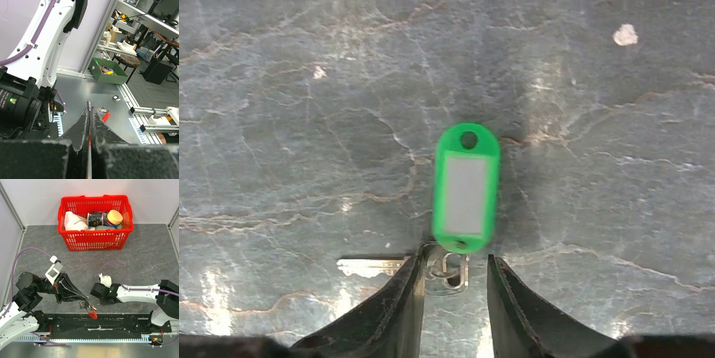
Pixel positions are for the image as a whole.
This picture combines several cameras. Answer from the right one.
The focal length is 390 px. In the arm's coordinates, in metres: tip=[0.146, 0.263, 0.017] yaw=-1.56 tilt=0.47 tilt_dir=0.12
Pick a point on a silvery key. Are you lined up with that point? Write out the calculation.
Silvery key: at (369, 266)
Going straight down, the gripper lands at: (456, 255)
Offset right in the picture ≈ -0.035 m
Offset up in the picture ≈ -0.006 m
Picture right, in the arm's axes = (cos(yaw), sin(yaw)) = (cos(-1.56), sin(-1.56)) = (0.011, -1.000)
Picture up, in the arm's axes = (-sin(yaw), cos(yaw)) = (1.000, 0.011)
Move = offset right · picture right + offset up · picture up = -0.035 · (0.011, -1.000) + (-0.006) · (1.000, 0.011) = (-0.006, 0.035) m
Goal = tip + move = (0.146, 0.263) + (-0.006, 0.035) = (0.140, 0.298) m
Distance to move = √((-0.006)² + 0.035²) = 0.036 m
Lined up (within 0.02 m)? 0.036 ≥ 0.02, so no
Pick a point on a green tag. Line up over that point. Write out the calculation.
Green tag: at (467, 188)
Going straight down, the gripper lands at: (456, 255)
Offset right in the picture ≈ 0.005 m
Offset up in the picture ≈ 0.036 m
Picture right, in the arm's axes = (cos(yaw), sin(yaw)) = (cos(-1.56), sin(-1.56)) = (0.011, -1.000)
Picture up, in the arm's axes = (-sin(yaw), cos(yaw)) = (1.000, 0.011)
Move = offset right · picture right + offset up · picture up = 0.005 · (0.011, -1.000) + 0.036 · (1.000, 0.011) = (0.036, -0.005) m
Goal = tip + move = (0.146, 0.263) + (0.036, -0.005) = (0.182, 0.258) m
Distance to move = √(0.036² + (-0.005)²) = 0.036 m
Lined up before moving (within 0.02 m)? 0.036 ≥ 0.02, so no
